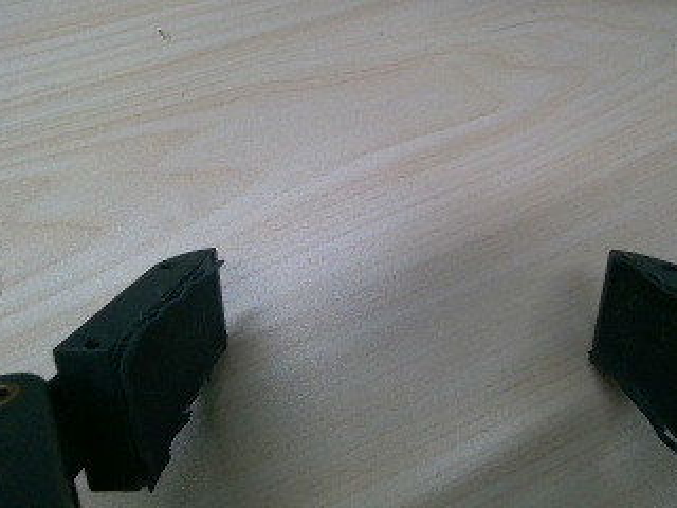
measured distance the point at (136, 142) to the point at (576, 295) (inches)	4.9
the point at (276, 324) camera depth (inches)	4.2
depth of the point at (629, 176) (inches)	4.7
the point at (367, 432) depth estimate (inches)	3.8
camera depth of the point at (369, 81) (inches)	5.6
